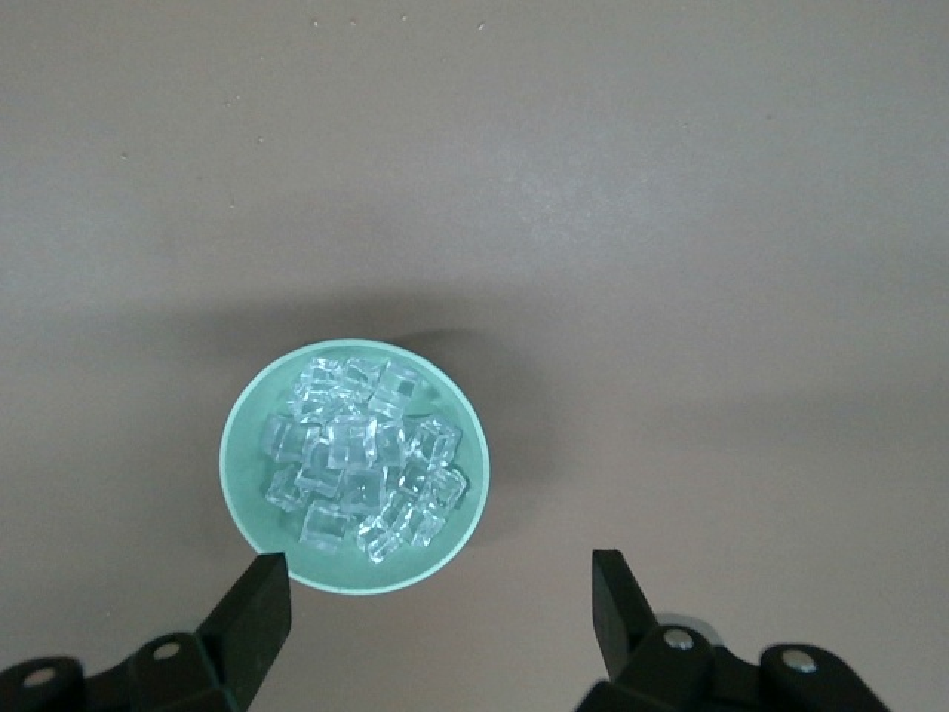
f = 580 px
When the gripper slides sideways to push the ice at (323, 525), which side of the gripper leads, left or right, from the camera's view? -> left
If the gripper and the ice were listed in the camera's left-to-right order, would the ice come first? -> yes
